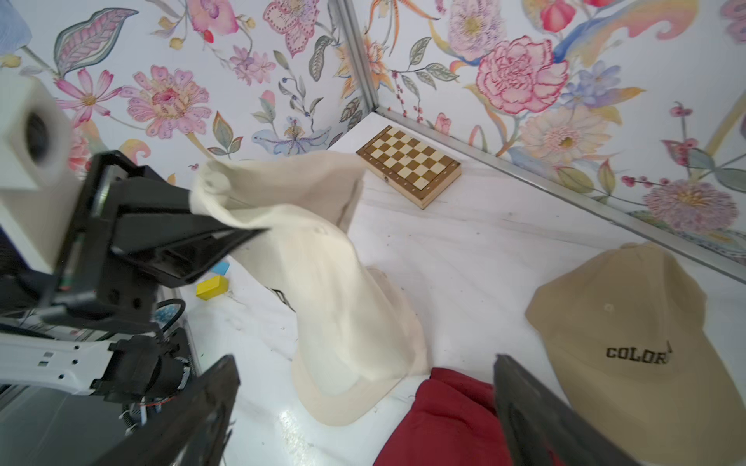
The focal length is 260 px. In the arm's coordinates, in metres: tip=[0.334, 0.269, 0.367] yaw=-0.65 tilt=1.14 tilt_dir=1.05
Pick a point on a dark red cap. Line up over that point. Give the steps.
Dark red cap: pixel (448, 419)
Where the gripper would land: (428, 419)
Offset right in the image: about 0.021 m
Offset up in the image: about -0.001 m
Image right, in the arm's axes = (cos(yaw), sin(yaw)) = (cos(-0.65), sin(-0.65)) = (0.796, -0.605)
Image up, in the arm's axes = (-sin(yaw), cos(yaw)) = (0.605, 0.796)
Move = offset right * image right + offset up * image up = 0.021 * (0.796, -0.605) + (-0.001) * (0.605, 0.796) = (0.016, -0.014) m
Target = tip + move = (0.334, 0.269) + (0.016, -0.014) = (0.350, 0.255) m
Length of the move = sqrt(0.016^2 + (-0.014)^2) = 0.021 m
Lined up before the move (within 0.02 m)? 0.021 >= 0.02, so no
